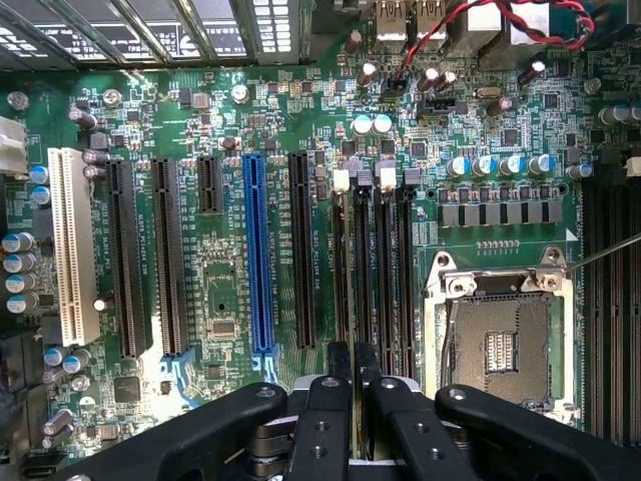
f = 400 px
[request] Which object lies further away from the lens, the spot at [493, 22] or the open CPU socket near [497, 340]?
[reply] the open CPU socket near [497, 340]
[request] From the camera, how far is the spot at [544, 366]?
[reply] 0.197 meters
[request] How far is the motherboard near [231, 302] from me, looking through this camera?
[reply] 0.189 meters
[request] Give me the range from the camera to the spot at [617, 44].
[reply] 0.192 meters
[request] Check if the spot at [191, 148] is closer to camera than the spot at [588, 461].
[reply] no
[request] Looking at this photo, what's the depth of the spot at [521, 399]?
[reply] 0.196 meters
